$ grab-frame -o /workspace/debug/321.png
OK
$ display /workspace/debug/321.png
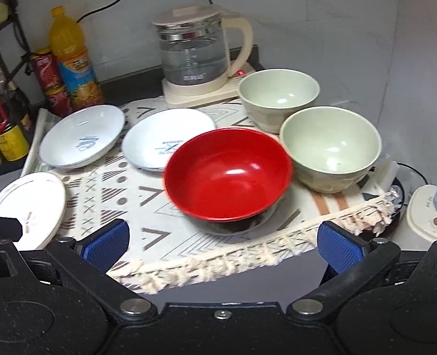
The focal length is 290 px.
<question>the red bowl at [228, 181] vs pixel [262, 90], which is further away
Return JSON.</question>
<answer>{"result": "pixel [262, 90]"}</answer>
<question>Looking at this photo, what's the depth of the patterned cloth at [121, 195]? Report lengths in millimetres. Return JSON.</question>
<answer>{"result_mm": 462}</answer>
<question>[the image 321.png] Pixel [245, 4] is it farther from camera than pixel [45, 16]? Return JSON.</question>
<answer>{"result": true}</answer>
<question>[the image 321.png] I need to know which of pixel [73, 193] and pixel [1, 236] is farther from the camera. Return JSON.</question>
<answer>{"result": "pixel [73, 193]"}</answer>
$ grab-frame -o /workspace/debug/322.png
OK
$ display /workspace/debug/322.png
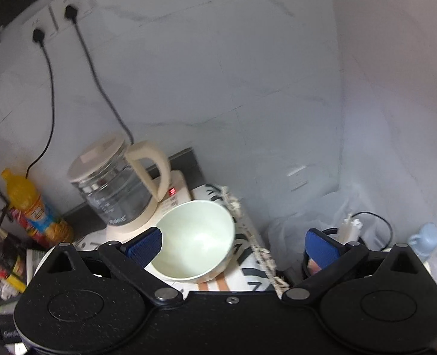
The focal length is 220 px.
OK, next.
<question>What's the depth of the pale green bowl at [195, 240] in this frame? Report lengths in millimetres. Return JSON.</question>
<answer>{"result_mm": 401}</answer>
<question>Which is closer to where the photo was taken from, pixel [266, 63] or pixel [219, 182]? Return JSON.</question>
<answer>{"result": "pixel [266, 63]"}</answer>
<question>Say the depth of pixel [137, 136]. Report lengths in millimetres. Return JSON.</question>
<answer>{"result_mm": 520}</answer>
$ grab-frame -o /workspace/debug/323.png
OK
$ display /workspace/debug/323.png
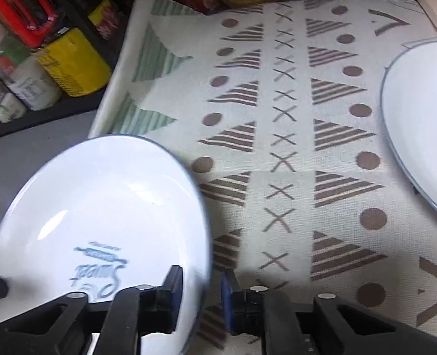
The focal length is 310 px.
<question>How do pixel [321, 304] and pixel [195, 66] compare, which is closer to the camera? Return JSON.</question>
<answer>{"result": "pixel [321, 304]"}</answer>
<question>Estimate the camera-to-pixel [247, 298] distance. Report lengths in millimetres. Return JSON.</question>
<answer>{"result_mm": 97}</answer>
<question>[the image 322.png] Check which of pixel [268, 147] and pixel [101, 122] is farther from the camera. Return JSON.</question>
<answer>{"result": "pixel [268, 147]"}</answer>
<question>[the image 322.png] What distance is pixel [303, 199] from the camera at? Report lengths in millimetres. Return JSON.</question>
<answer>{"result_mm": 895}</answer>
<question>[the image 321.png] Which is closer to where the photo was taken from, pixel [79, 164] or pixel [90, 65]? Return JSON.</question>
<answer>{"result": "pixel [79, 164]"}</answer>
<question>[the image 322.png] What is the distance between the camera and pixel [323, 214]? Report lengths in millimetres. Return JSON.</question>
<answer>{"result_mm": 812}</answer>
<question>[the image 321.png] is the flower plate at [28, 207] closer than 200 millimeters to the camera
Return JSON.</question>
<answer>{"result": false}</answer>
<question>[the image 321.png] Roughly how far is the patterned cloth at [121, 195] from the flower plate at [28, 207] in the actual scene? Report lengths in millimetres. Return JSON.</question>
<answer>{"result_mm": 193}</answer>
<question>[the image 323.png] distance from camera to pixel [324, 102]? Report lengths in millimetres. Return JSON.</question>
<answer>{"result_mm": 232}</answer>
